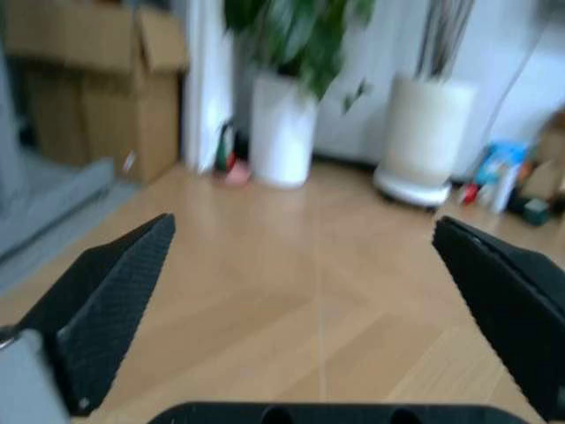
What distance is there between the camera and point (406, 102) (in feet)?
4.719

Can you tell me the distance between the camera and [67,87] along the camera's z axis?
118.6 cm

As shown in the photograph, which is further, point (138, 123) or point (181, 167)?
point (181, 167)

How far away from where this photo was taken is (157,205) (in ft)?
3.955

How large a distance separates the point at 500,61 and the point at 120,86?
7.020ft

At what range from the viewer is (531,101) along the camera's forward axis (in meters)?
1.821

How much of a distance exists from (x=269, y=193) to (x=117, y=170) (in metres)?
0.709

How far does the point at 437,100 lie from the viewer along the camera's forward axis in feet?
4.442

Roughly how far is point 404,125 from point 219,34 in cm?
98.9

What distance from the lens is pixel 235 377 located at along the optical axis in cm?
63.2

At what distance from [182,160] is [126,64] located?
57.7cm

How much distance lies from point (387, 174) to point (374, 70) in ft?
1.967

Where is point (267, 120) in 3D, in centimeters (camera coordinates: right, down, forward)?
(-7.0, -36.2, 148.6)

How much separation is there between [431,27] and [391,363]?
1385mm

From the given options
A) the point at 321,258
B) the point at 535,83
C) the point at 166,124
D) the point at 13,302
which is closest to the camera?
the point at 13,302

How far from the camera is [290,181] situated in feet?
5.195

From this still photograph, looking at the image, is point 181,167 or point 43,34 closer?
point 43,34

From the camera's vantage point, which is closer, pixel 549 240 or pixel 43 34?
pixel 43 34

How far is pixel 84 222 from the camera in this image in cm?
102.0

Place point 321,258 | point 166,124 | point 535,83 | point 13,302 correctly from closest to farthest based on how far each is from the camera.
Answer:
point 13,302 → point 321,258 → point 166,124 → point 535,83

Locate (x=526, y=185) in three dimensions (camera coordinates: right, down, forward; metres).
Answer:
(1.455, -0.125, 1.692)

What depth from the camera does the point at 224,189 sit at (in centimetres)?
142.7

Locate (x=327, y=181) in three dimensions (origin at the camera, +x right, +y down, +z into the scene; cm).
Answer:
(28.3, -14.8, 174.9)
